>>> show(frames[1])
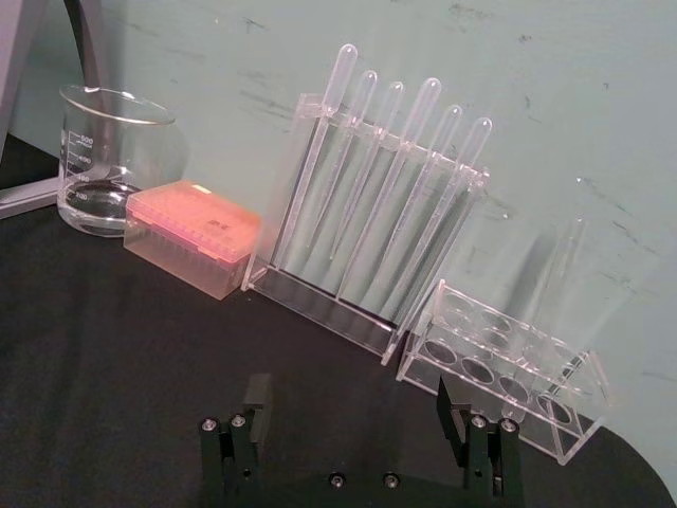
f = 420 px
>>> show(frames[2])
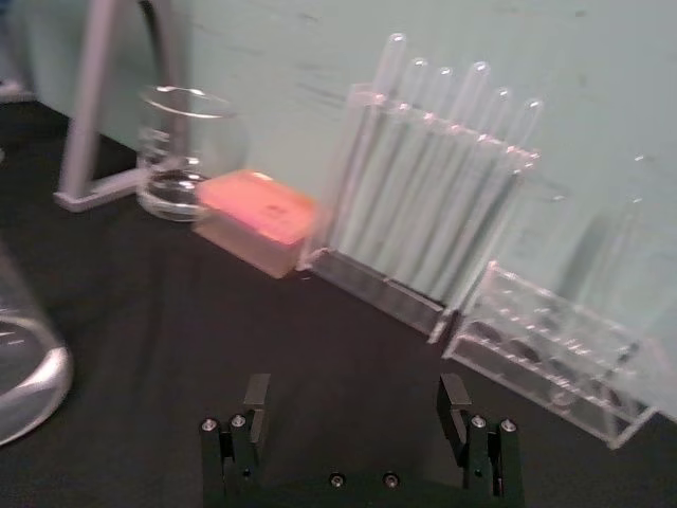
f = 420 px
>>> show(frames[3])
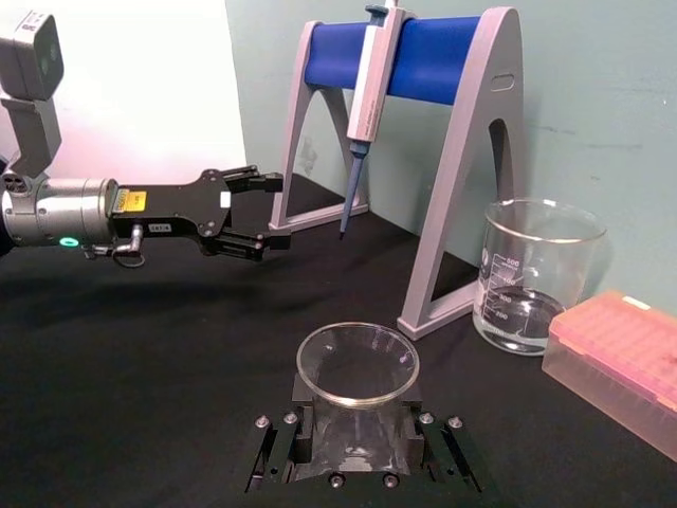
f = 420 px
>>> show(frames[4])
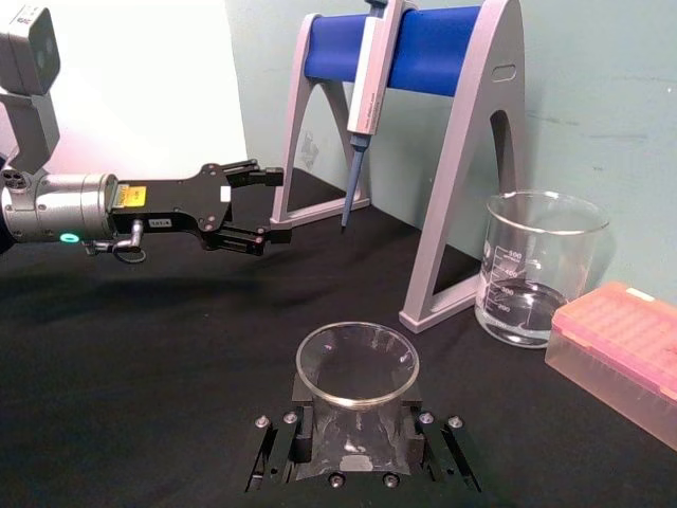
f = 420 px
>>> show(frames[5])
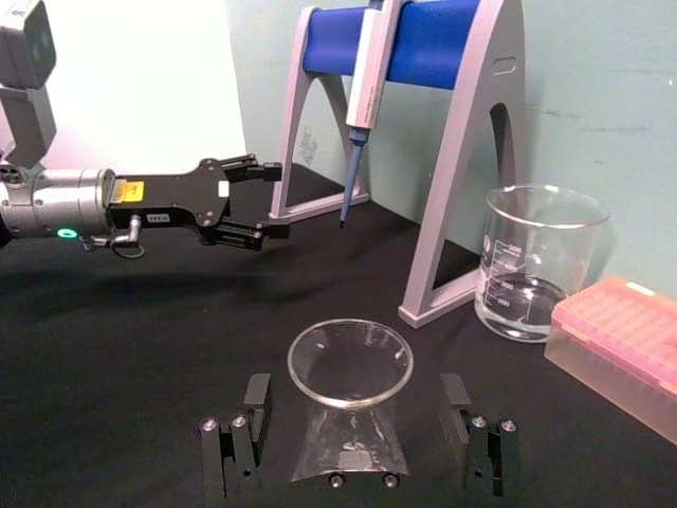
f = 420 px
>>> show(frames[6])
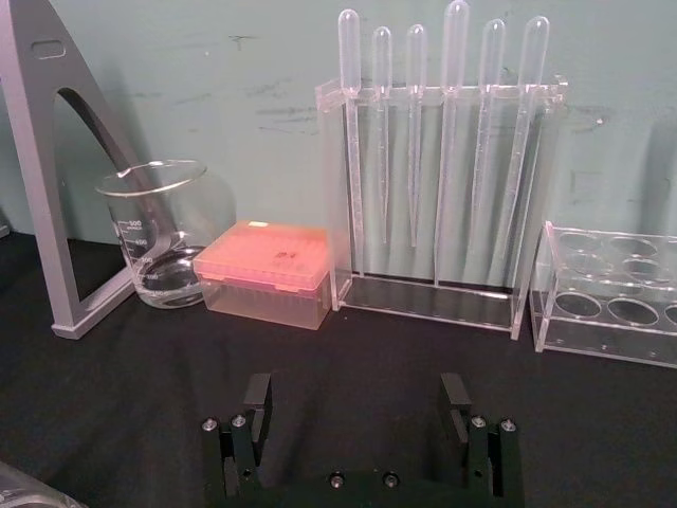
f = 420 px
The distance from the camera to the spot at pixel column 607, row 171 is 309 millimetres.
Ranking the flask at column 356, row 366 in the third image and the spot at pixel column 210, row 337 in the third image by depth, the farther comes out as the spot at pixel column 210, row 337 in the third image.
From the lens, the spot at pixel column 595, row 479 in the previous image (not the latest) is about 257 millimetres away.
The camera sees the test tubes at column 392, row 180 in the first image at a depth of 376 millimetres.
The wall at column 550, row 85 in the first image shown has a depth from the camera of 320 millimetres.
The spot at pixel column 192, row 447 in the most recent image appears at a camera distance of 259 millimetres.
